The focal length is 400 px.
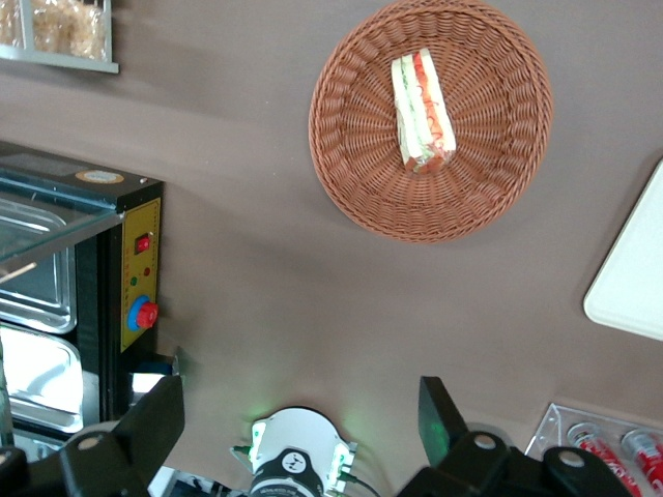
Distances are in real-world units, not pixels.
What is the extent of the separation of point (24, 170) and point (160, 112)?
0.194 meters

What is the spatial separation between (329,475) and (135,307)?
1.390 feet

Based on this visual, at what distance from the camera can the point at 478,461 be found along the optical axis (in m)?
0.097

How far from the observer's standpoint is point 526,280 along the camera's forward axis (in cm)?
60.1

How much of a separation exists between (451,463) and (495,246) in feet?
1.774

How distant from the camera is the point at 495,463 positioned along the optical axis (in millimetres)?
96

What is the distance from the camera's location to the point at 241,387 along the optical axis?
2.451ft

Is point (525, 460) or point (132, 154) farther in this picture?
point (132, 154)

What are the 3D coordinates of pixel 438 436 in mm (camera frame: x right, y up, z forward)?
(31, -54, 119)

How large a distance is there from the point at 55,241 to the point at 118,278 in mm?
152

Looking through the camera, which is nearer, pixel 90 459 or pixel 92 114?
pixel 90 459

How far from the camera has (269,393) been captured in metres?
0.744

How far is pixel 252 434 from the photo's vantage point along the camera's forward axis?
2.558 feet

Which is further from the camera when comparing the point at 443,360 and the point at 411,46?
the point at 443,360

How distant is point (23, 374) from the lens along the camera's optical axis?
662 millimetres

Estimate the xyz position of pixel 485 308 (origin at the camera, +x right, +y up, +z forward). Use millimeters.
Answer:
(236, -85, 627)

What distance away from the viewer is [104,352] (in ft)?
1.957
